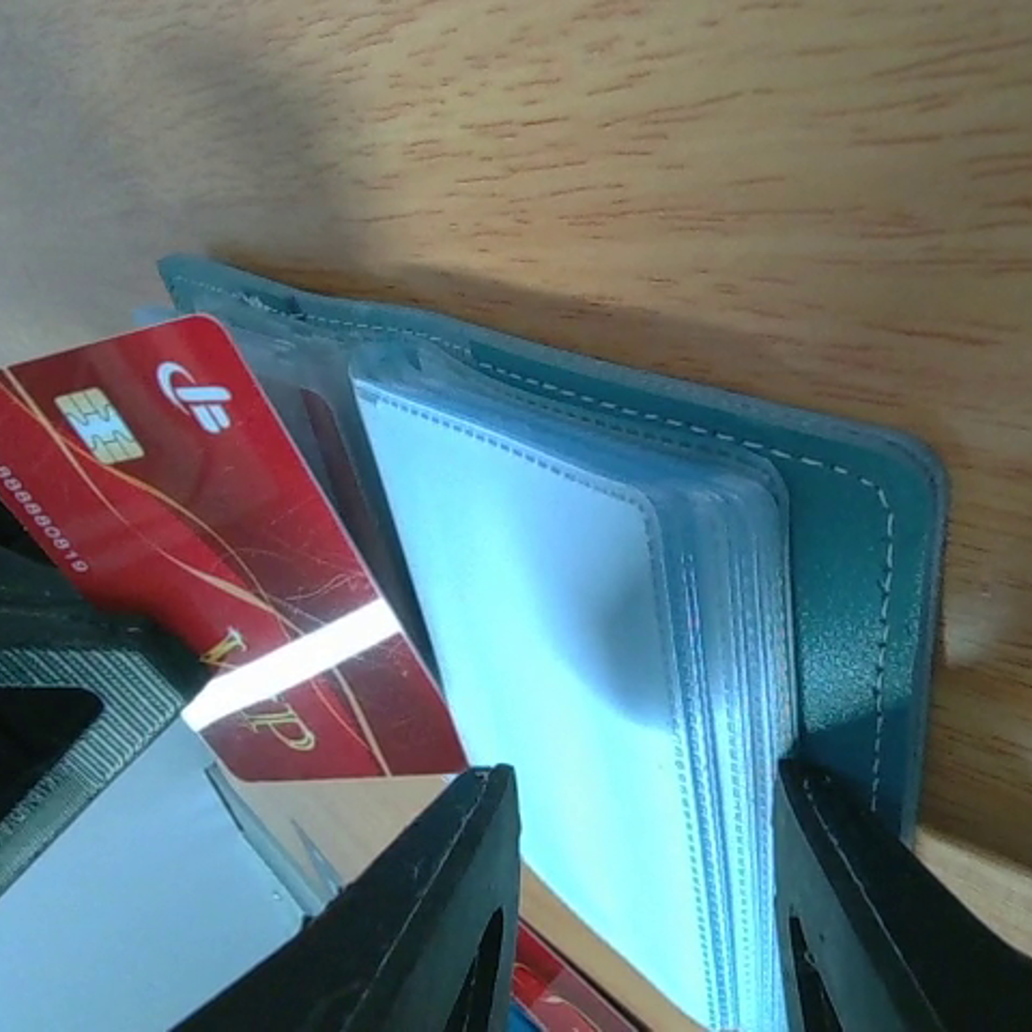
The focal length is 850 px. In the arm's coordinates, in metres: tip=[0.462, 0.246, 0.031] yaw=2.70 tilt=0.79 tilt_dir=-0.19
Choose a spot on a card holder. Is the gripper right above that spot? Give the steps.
Card holder: pixel (803, 650)
Going straight down, the gripper lands at: (671, 787)
Offset right in the image ≈ 0.009 m
Offset up in the image ≈ 0.023 m
Image right, in the arm's axes = (cos(yaw), sin(yaw)) = (cos(2.70), sin(2.70)) = (-0.904, 0.427)
Image up, in the arm's axes = (-sin(yaw), cos(yaw)) = (-0.427, -0.904)
Move = offset right × image right + offset up × image up = 0.009 × (-0.904, 0.427) + 0.023 × (-0.427, -0.904) = (-0.018, -0.017) m
New position = tip + move = (0.462, 0.246) + (-0.018, -0.017) = (0.444, 0.229) m
Distance to move = √((-0.018)² + (-0.017)²) = 0.025 m
Lined up (within 0.02 m)? 0.025 ≥ 0.02, so no
